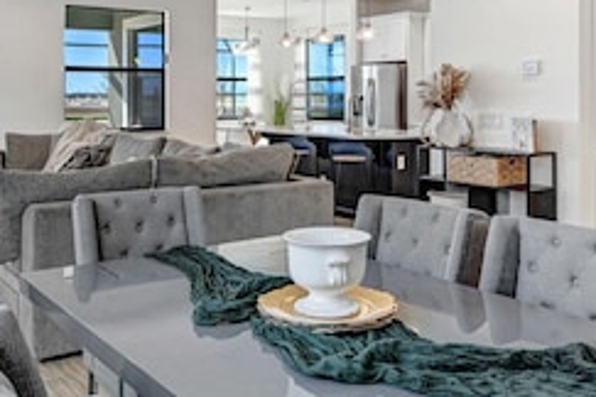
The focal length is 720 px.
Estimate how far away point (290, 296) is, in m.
1.73
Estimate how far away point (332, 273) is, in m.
1.68
